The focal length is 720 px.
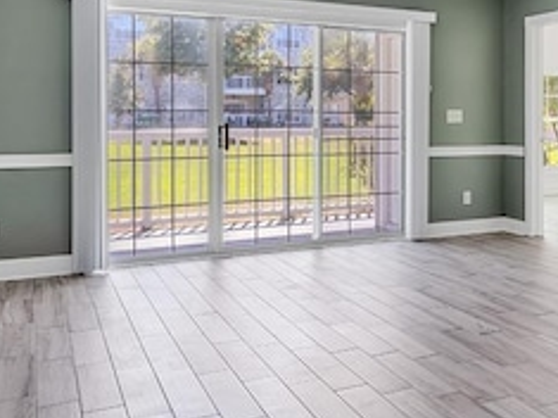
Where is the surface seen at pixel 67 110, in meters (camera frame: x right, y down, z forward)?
(-1.53, -0.78, 5.95)

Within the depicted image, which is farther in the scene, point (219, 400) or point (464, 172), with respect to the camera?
point (464, 172)

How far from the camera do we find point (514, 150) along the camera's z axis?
7.05 m

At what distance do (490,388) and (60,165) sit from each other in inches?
155

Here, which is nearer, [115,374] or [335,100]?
[115,374]

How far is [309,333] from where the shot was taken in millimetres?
4134

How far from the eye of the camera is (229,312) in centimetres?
468

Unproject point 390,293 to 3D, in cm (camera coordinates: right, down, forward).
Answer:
(76, 56, 491)

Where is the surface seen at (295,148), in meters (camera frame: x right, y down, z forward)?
(0.17, -0.55, 6.55)

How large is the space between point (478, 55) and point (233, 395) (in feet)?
15.9

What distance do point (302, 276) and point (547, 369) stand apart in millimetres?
2459

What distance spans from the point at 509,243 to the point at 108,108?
363 cm

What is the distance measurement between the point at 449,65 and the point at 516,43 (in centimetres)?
72

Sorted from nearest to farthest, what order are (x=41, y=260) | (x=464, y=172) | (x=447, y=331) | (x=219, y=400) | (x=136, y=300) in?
(x=219, y=400) → (x=447, y=331) → (x=136, y=300) → (x=41, y=260) → (x=464, y=172)

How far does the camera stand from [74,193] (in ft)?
19.5

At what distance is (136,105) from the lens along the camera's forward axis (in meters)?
6.09

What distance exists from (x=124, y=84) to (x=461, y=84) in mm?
3143

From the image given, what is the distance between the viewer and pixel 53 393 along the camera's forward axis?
11.7 feet

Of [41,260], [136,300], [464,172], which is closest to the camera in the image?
[136,300]

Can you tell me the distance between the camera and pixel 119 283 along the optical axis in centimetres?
560

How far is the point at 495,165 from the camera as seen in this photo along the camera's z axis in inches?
284

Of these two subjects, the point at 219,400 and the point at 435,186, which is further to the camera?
the point at 435,186

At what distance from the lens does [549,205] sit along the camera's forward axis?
9.28m
